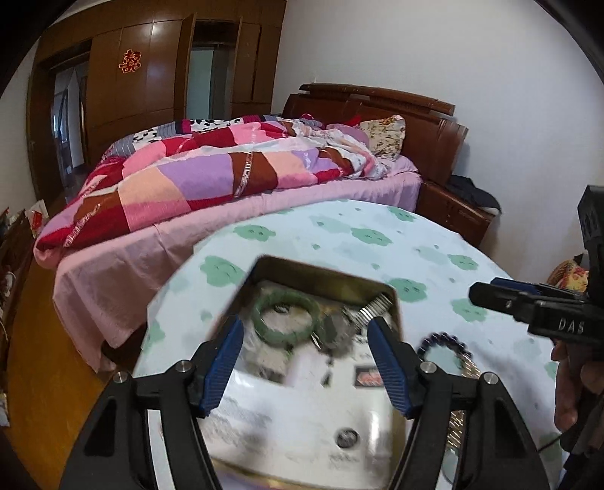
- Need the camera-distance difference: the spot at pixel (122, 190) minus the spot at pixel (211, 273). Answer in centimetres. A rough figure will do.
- 29 centimeters.
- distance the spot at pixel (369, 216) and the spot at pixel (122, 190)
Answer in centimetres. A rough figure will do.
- 73 centimeters.
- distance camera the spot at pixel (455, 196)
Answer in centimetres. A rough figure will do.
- 122 centimeters.
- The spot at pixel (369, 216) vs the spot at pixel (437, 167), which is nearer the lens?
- The spot at pixel (369, 216).
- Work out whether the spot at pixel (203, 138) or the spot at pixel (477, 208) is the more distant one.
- The spot at pixel (477, 208).
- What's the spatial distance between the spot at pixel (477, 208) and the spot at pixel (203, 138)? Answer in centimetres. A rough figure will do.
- 157 centimeters.
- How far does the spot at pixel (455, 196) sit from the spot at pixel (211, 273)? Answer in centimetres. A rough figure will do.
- 150 centimeters.
